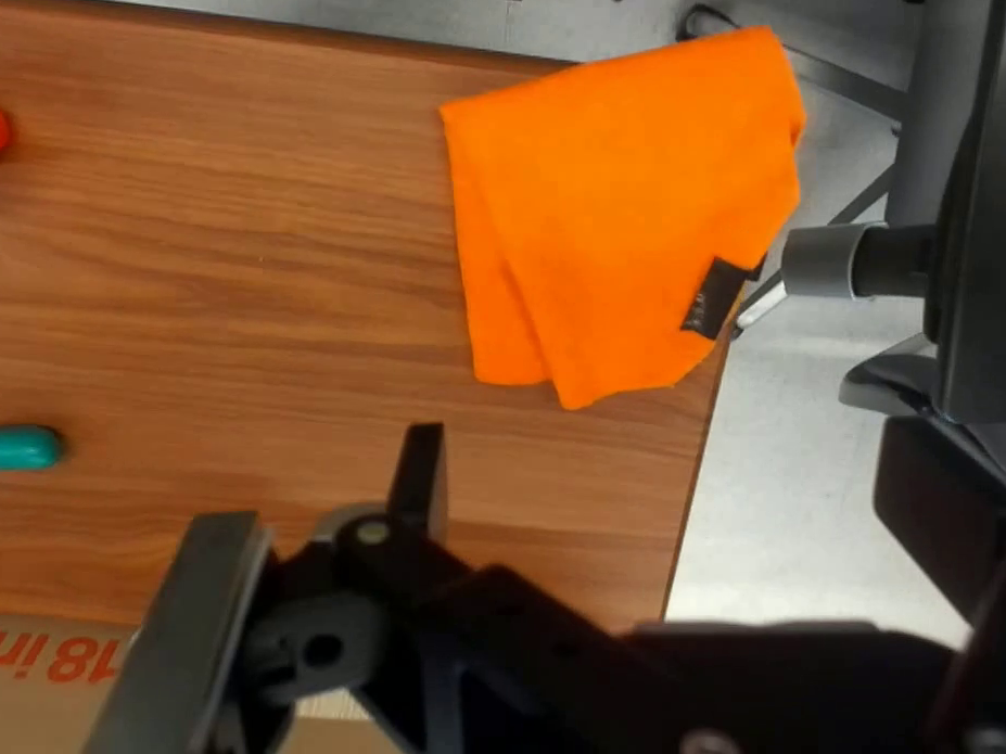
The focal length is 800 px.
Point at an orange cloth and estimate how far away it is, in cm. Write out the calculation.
Position in the image: (626, 180)
Endpoints: (460, 263), (798, 188)
Size in pixels = sqrt((798 - 460)**2 + (263 - 188)**2) = 346 px
True size ~ 16.6 cm
Depth = focal length * true size / size in pixels = 800 * 16.6 / 346 = 38.4 cm
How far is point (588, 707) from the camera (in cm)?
7.6
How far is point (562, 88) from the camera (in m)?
0.36
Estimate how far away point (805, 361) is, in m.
1.11
